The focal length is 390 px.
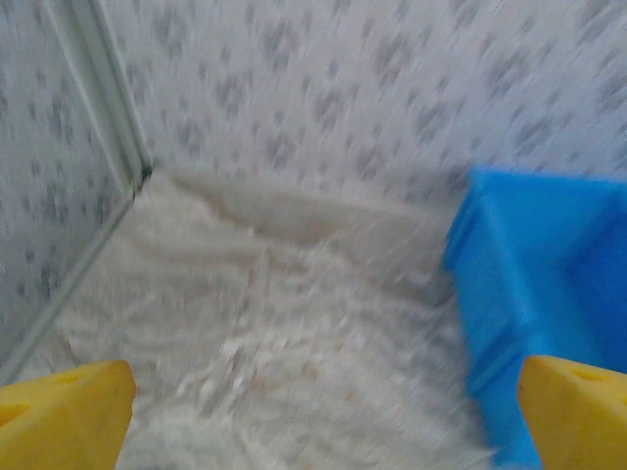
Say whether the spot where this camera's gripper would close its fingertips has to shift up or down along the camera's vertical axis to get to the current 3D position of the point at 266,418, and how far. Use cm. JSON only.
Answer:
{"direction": "down", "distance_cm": 11.1}

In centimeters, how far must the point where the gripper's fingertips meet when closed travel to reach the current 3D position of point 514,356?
21.9

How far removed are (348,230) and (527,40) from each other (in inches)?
10.20

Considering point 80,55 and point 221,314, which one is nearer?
point 221,314

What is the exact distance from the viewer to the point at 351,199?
49.4 centimetres

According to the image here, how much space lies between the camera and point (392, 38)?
0.376 meters

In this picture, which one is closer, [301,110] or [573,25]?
[573,25]

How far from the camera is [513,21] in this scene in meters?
0.351

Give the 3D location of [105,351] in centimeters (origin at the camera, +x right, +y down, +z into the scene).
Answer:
(-18.6, 10.1, 33.3)

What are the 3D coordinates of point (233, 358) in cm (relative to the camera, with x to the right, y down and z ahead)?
(-7.4, 10.8, 33.7)

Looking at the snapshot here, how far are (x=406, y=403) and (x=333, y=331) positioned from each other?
0.088m

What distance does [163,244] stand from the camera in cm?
41.7

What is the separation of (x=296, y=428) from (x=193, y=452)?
79mm

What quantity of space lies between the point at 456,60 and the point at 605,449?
1.287ft

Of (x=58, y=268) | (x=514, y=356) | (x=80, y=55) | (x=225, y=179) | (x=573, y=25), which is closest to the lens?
(x=514, y=356)

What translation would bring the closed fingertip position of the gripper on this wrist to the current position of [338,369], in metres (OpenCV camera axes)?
(0.016, 0.083, 0.244)

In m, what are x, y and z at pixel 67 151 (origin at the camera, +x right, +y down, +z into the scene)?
(-0.272, -0.091, 0.412)

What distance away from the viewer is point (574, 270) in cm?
40.5

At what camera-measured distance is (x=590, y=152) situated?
17.15 inches

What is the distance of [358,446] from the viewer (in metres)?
0.297

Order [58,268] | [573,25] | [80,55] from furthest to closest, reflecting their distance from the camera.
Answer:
[58,268], [80,55], [573,25]

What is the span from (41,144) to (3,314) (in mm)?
168

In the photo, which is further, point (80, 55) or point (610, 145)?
point (610, 145)

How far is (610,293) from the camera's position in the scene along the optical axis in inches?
14.04

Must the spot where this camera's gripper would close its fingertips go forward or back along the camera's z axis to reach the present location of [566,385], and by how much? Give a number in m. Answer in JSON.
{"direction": "back", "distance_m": 0.017}

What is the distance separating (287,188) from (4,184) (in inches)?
11.33

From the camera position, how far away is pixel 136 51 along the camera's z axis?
0.417 metres
